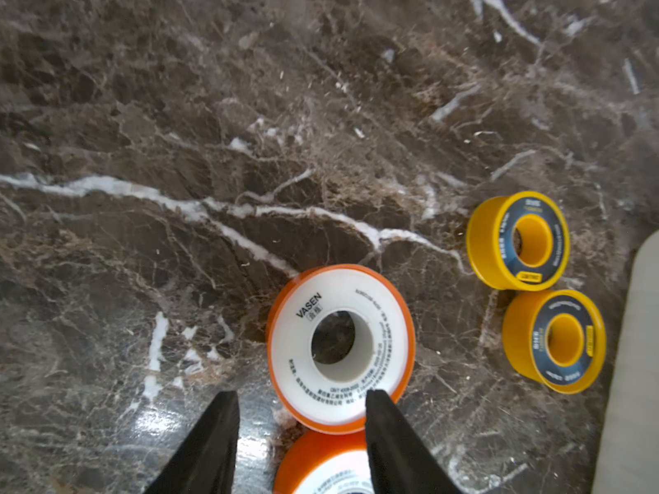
From the camera's viewpoint, on which side of the orange sealing tape spool at x=321, y=392 is the plain yellow plastic tape spool at x=526, y=213 located: left or right?
A: right
B: left
Answer:
A
Would the claim 'the plain yellow plastic tape spool at x=526, y=213 sits to the left of the orange sealing tape spool at x=321, y=392 from the camera's view' be a mistake?
A: yes
B: no
Answer:
A
